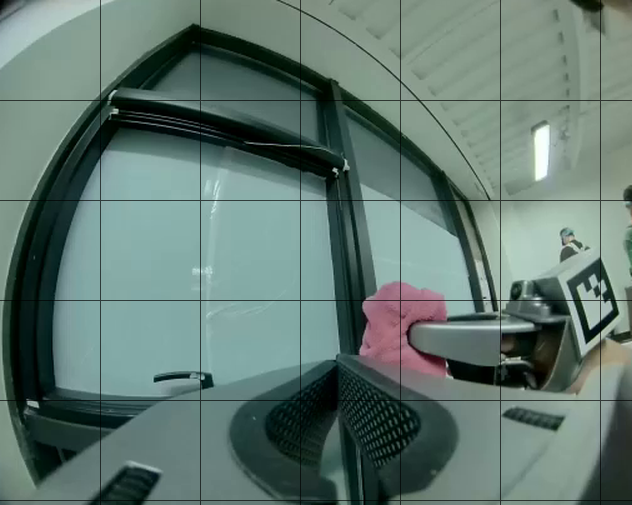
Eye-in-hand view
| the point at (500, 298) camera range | 1.831 m |
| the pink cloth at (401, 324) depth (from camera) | 0.148 m |
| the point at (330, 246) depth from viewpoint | 0.678 m |
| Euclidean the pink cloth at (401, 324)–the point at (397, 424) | 0.105 m |
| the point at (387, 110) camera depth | 1.292 m |
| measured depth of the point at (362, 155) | 1.094 m |
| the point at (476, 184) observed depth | 2.011 m |
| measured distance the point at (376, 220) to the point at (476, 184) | 2.336 m |
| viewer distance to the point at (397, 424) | 0.052 m |
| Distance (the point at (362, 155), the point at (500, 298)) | 2.622 m |
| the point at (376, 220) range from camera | 0.898 m |
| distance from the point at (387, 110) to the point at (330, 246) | 1.407 m |
